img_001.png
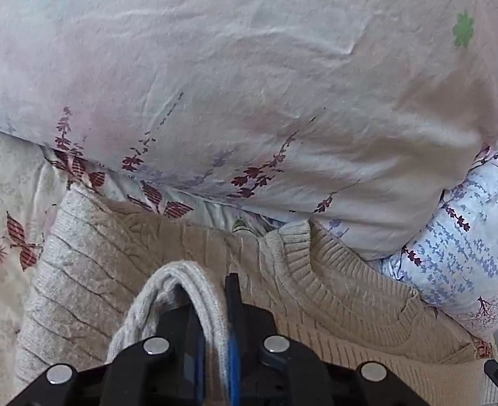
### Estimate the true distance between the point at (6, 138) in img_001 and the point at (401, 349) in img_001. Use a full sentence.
The segment joining the point at (6, 138) in img_001 and the point at (401, 349) in img_001 has a length of 35.4cm.

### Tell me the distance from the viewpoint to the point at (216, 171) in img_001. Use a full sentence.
Measured from the camera, the point at (216, 171) in img_001 is 16.4cm away.

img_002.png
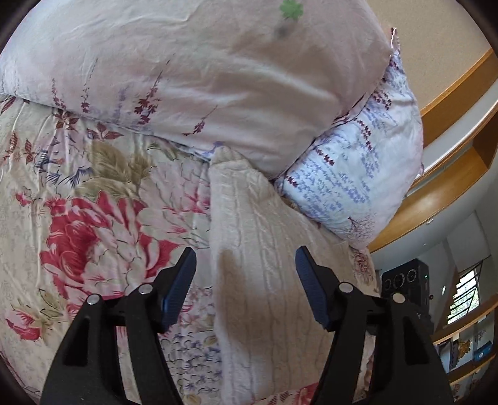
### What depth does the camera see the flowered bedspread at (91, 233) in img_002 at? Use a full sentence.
Relative to the camera, the flowered bedspread at (91, 233) in img_002 sits at a depth of 10.7cm.

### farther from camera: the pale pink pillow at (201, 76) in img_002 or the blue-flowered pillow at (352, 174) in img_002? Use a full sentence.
Between the pale pink pillow at (201, 76) in img_002 and the blue-flowered pillow at (352, 174) in img_002, the one lying at greater depth is the blue-flowered pillow.

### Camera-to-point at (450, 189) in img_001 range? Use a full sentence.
The distance from the camera to the point at (450, 189) in img_001 is 27.3cm.

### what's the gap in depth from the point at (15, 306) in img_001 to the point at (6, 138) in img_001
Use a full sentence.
The camera's distance to the point at (6, 138) in img_001 is greater than its distance to the point at (15, 306) in img_001 by 3.6cm.

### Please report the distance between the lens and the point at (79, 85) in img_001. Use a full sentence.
The depth of the point at (79, 85) in img_001 is 10.9cm.

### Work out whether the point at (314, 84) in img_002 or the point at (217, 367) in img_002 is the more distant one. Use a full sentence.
Comparing how far the point at (314, 84) in img_002 and the point at (217, 367) in img_002 are from the camera, the farther is the point at (314, 84) in img_002.

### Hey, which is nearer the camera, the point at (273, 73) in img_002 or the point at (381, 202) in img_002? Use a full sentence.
Comparing the point at (273, 73) in img_002 and the point at (381, 202) in img_002, the smaller distance from the camera belongs to the point at (273, 73) in img_002.

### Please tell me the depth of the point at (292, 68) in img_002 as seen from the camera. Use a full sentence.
The distance between the lens and the point at (292, 68) in img_002 is 14.7cm.

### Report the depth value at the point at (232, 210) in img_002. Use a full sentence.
The point at (232, 210) in img_002 lies at roughly 16.5cm from the camera.

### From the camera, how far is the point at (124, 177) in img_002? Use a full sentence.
From the lens, the point at (124, 177) in img_002 is about 14.9cm away.

